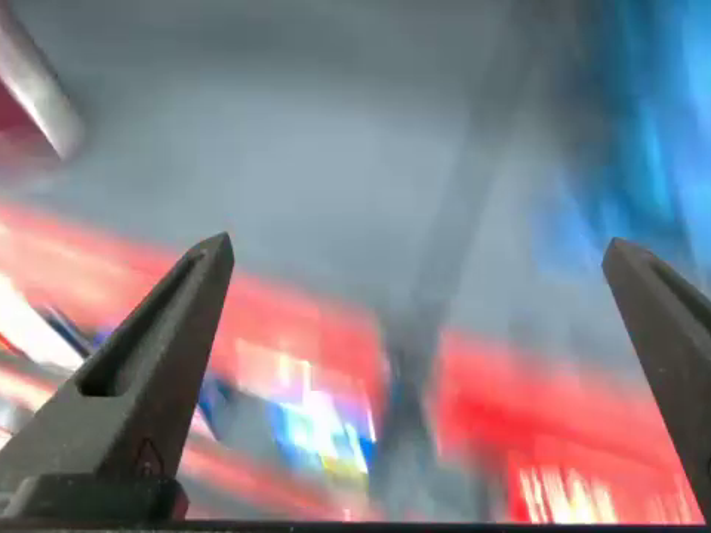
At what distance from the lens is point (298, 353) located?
19.9 cm

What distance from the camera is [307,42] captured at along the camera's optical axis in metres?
0.305

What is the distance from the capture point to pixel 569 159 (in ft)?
0.760

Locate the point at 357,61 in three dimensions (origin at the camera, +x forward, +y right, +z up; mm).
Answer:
(289, 2, 123)

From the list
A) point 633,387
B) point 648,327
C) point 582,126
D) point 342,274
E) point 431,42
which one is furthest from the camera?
point 431,42

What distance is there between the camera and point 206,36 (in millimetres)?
319

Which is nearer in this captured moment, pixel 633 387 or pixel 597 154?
pixel 633 387

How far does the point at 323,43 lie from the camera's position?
0.303 meters

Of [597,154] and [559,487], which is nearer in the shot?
[559,487]

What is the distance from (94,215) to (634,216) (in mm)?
235

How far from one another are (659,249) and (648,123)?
0.046 metres

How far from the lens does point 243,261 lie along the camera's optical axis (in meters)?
0.210

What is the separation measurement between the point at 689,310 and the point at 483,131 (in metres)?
0.174

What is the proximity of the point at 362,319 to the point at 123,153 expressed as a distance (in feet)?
0.529

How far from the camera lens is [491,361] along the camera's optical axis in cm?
17.4

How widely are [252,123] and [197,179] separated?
46 millimetres

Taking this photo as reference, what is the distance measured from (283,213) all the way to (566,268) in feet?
0.411

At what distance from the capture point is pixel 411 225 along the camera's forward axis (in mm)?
214

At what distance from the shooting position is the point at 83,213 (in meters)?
0.237

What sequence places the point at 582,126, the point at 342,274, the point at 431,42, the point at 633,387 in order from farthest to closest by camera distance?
the point at 431,42, the point at 582,126, the point at 342,274, the point at 633,387

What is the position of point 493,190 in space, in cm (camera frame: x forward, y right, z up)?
(22.3, 6.5, 3.6)

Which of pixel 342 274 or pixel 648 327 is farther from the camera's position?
pixel 342 274

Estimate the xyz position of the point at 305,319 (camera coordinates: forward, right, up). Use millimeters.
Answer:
(194, -19, -21)
